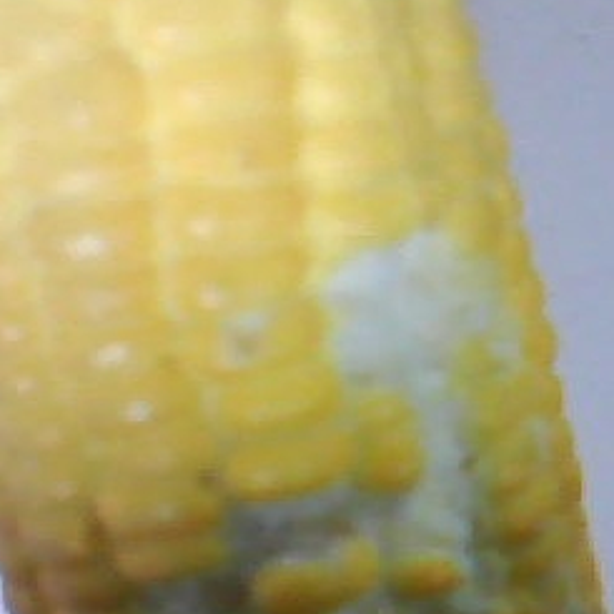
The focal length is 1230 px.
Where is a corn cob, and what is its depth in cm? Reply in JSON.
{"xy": [229, 294], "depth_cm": 7.5}
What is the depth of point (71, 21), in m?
0.071
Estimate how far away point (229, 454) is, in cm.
7.7
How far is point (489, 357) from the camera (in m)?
0.082
